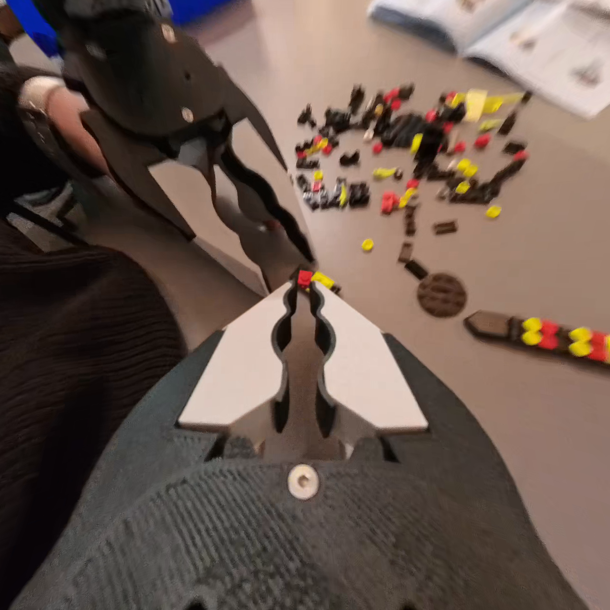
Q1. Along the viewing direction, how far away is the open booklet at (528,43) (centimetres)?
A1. 24 centimetres

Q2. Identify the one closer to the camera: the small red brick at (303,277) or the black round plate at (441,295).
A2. the small red brick

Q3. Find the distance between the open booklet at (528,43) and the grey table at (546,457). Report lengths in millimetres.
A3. 349 millimetres

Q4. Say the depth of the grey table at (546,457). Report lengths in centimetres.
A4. 14 centimetres

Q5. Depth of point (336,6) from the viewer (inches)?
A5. 12 inches

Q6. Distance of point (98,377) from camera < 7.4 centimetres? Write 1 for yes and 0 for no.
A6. 0

